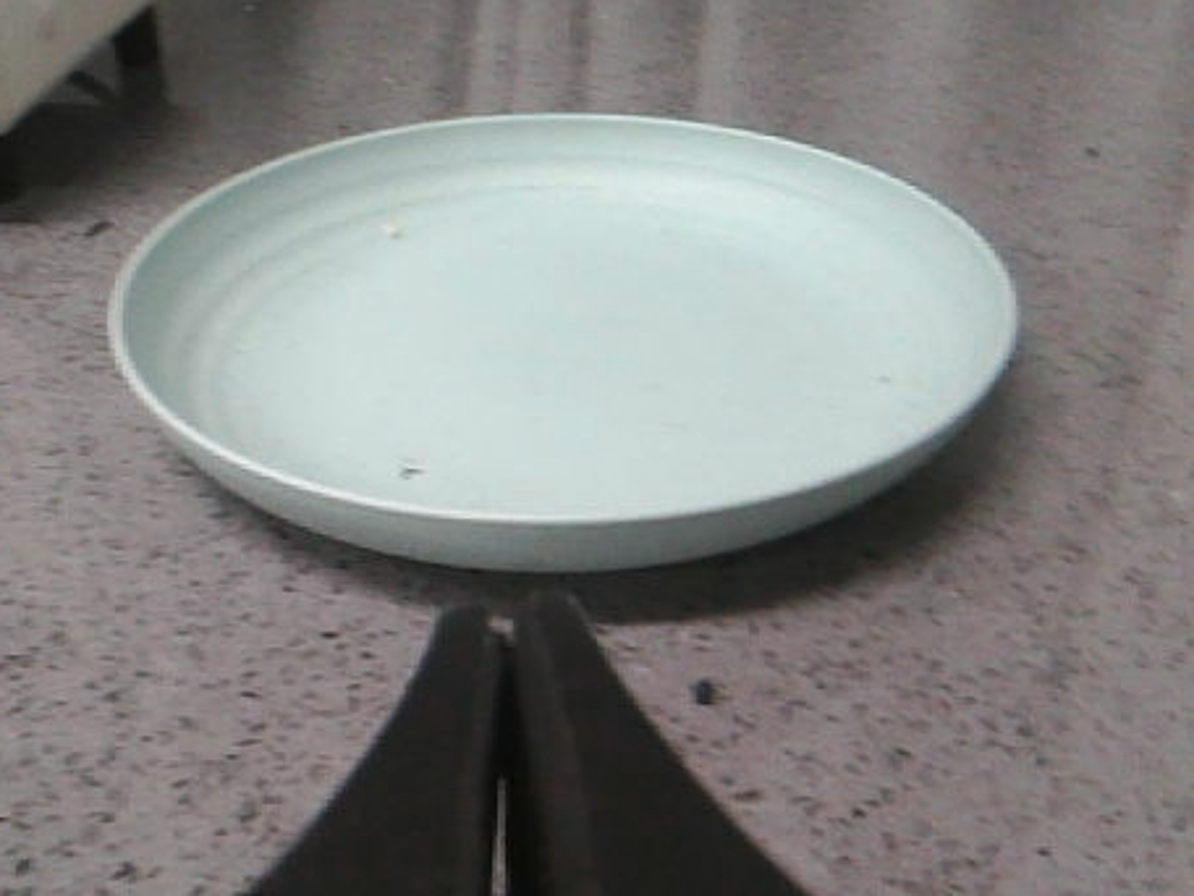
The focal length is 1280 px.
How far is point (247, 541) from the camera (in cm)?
25.2
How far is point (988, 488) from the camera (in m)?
0.263
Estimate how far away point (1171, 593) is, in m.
0.234
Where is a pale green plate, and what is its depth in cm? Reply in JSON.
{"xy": [480, 341], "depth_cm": 31.1}
